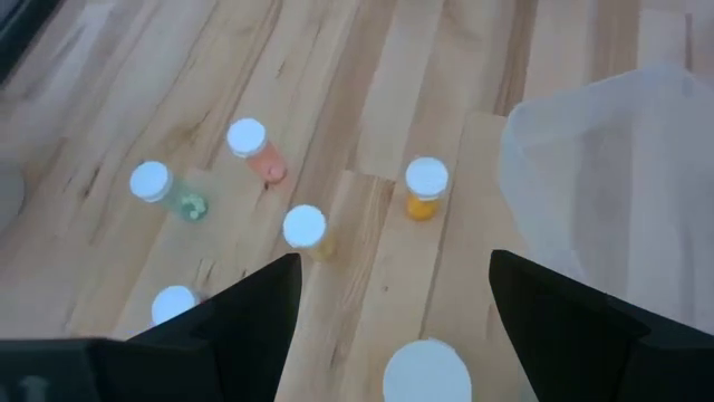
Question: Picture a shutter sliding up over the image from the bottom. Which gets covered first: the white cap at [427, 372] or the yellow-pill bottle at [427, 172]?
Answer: The white cap

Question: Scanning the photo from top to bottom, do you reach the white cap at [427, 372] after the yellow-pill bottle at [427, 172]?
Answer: Yes

